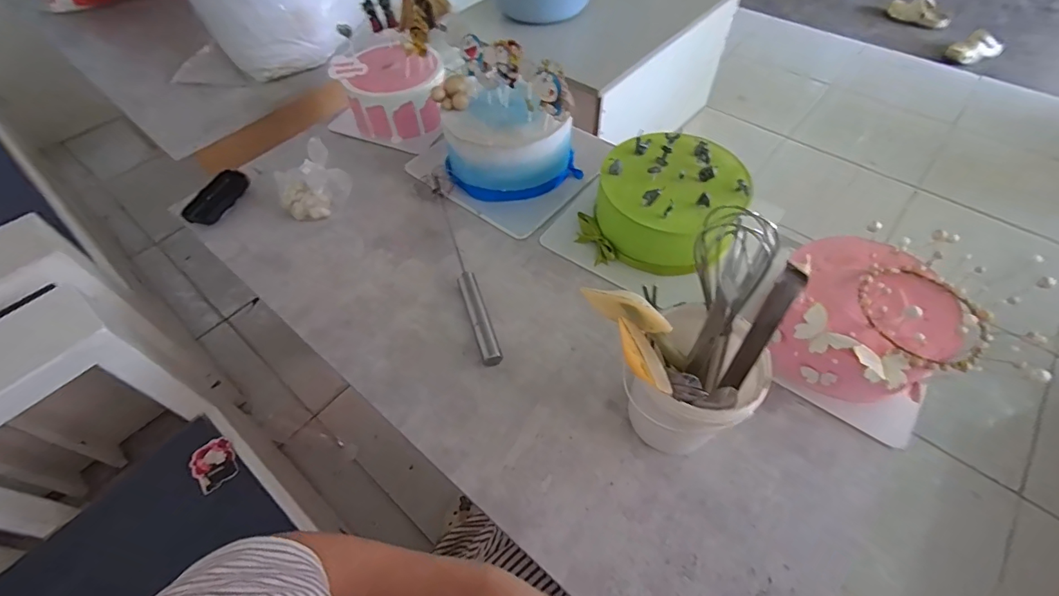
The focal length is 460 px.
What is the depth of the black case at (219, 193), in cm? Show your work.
Edges: (190, 223), (242, 172)
Actual size: about 11.5 cm
Size in pixels = sqrt((242 - 190)^2 + (223 - 172)^2) = 73 px
Depth = focal length * actual size / size in pixels = 460 * 11.5 / 73 = 72.5 cm
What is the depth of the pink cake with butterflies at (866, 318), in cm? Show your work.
Edges: (770, 342), (987, 341)
Actual size: about 23.8 cm
Size in pixels = sqrt((987 - 770)^2 + (342 - 341)^2) = 217 px
Depth = focal length * actual size / size in pixels = 460 * 23.8 / 217 = 50.5 cm
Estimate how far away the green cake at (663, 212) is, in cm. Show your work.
Edges: (594, 202), (751, 202)
Actual size: about 21.4 cm
Size in pixels = 751 - 594 = 157 px
Depth = focal length * actual size / size in pixels = 460 * 21.4 / 157 = 62.7 cm
